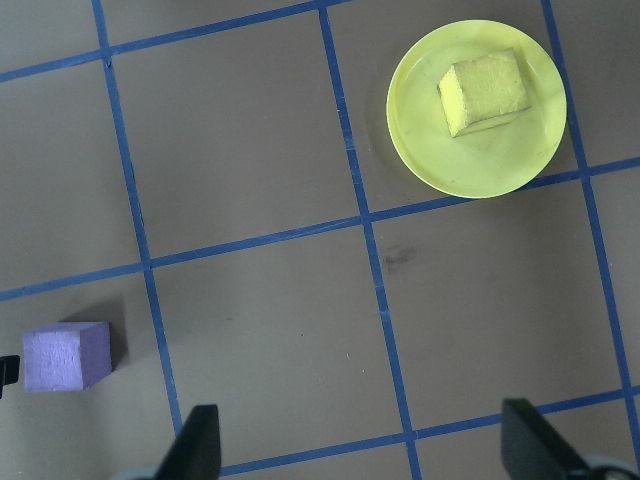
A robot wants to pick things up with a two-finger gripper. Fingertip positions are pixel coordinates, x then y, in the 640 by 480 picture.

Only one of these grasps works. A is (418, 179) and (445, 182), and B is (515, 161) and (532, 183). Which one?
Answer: B

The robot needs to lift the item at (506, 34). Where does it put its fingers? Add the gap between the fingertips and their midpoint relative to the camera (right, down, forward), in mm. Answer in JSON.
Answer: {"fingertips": [[513, 157], [537, 185]], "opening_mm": 39, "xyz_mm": [215, -73, 493]}

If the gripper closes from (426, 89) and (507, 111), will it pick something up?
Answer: No

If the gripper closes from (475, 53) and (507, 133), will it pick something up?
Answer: Yes

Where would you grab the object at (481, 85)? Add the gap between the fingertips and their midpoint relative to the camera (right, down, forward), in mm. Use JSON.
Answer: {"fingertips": [[457, 58], [491, 136]], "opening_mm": 88, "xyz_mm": [157, -147, 480]}

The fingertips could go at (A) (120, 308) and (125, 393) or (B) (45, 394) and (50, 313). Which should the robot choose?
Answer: B

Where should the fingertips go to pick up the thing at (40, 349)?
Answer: [[68, 311], [73, 395]]

